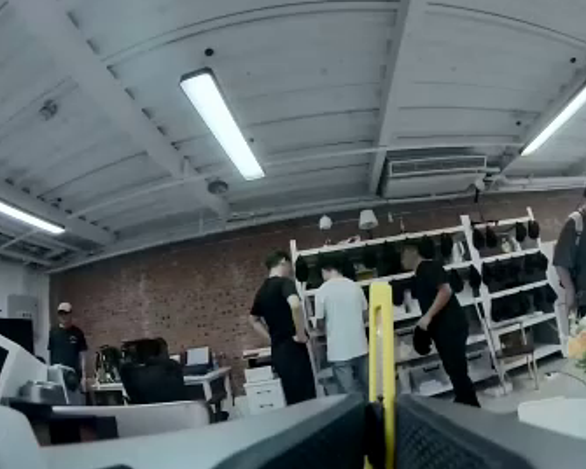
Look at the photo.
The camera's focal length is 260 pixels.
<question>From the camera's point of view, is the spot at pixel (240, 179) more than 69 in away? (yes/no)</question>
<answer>Yes.</answer>
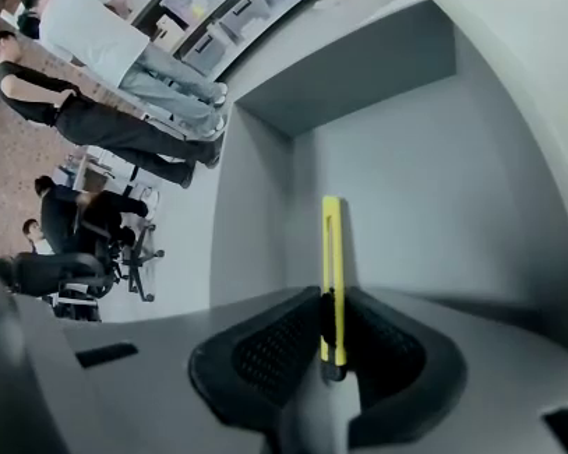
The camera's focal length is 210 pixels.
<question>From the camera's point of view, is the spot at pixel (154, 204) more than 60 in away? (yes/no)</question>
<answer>Yes.</answer>
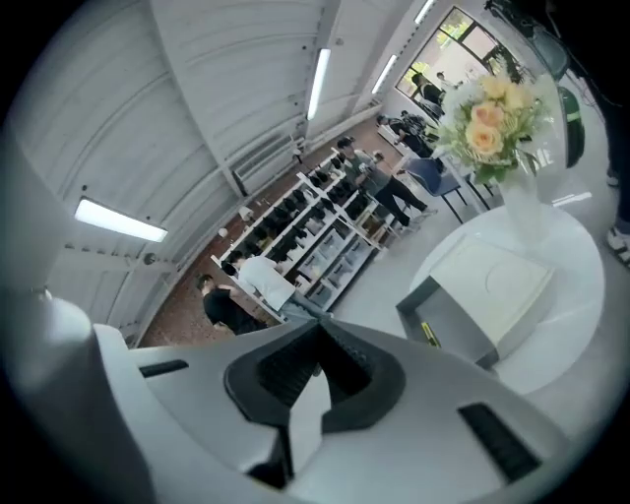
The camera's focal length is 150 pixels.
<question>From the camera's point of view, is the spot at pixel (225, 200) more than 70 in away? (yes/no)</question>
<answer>Yes.</answer>
